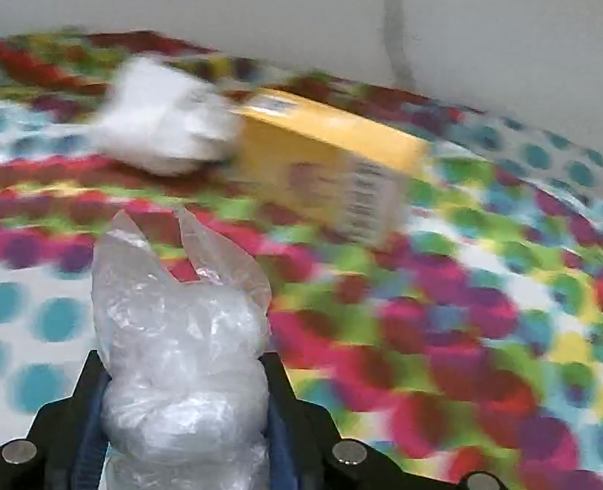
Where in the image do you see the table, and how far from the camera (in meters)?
[521, 414], 0.169 meters

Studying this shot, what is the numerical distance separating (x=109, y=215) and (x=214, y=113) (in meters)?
0.079

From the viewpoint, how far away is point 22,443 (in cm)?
6.7

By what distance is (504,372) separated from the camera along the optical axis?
0.182 meters

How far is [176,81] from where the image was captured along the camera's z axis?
236 millimetres

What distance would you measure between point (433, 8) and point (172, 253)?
23.1 cm

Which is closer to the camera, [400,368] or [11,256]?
[400,368]

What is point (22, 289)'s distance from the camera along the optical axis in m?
0.190

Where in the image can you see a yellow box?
(342, 167)

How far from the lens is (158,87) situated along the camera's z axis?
0.763ft

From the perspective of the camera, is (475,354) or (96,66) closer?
(475,354)

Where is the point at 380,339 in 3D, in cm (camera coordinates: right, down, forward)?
(3.4, 3.9, 19.0)

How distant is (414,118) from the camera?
0.989 feet

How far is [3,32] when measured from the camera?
0.324m

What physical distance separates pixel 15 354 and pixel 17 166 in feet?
0.485

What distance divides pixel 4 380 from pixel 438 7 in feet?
1.072

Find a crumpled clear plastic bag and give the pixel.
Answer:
(181, 346)

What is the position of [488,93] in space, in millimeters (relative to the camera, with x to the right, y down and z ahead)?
(141, -106, 305)

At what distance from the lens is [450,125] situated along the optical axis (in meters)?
0.302

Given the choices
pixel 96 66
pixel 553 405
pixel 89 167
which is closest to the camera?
pixel 553 405
